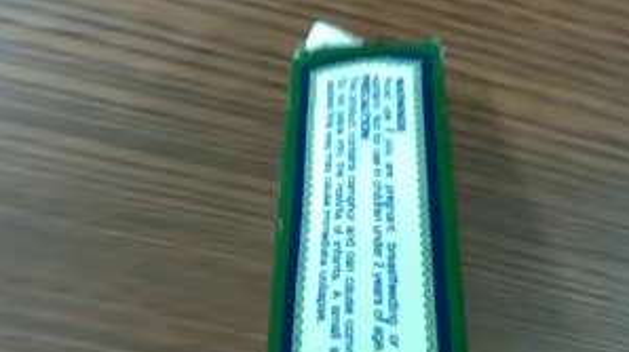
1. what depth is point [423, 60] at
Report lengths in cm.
Approximately 10.4 cm.
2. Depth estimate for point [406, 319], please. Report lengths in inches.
Point [406, 319] sits about 3.3 in away.
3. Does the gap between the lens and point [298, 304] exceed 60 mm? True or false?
True
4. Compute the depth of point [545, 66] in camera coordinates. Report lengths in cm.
It's roughly 13.7 cm from the lens.
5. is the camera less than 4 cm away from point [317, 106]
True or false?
False
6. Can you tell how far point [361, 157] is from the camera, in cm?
Approximately 9.7 cm.
